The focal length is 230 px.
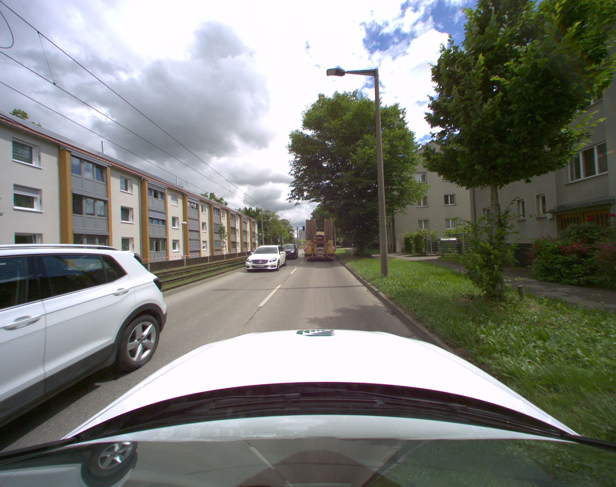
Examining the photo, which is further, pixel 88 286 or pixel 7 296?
pixel 88 286

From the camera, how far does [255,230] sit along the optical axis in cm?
5822

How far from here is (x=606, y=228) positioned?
6.76m

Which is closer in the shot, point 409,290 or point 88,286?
point 88,286

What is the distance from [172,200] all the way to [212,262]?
9668 mm

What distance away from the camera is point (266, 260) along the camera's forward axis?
42.2 ft

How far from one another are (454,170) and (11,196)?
20.9m

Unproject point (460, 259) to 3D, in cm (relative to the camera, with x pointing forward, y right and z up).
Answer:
(450, 289, -33)

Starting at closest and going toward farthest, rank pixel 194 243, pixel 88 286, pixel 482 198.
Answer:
pixel 88 286 → pixel 482 198 → pixel 194 243

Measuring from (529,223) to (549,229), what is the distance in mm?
1183

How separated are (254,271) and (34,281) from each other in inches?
443

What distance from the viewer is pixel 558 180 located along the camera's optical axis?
993cm

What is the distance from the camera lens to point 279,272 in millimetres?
12371

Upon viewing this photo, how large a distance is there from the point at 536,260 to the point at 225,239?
40.2 m

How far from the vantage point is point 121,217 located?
1971cm

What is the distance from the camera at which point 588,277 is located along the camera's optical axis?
237 inches

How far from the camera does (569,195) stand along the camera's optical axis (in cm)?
962

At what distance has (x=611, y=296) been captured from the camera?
498cm

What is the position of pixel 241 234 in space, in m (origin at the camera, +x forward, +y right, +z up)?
(48.57, -14.92, 1.61)

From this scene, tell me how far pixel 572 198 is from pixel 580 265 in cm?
513

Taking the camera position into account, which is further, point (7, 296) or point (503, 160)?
point (503, 160)

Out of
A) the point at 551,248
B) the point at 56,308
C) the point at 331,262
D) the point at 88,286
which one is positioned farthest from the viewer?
the point at 331,262

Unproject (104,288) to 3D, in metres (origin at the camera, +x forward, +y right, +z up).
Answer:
(2.53, -2.28, -0.50)
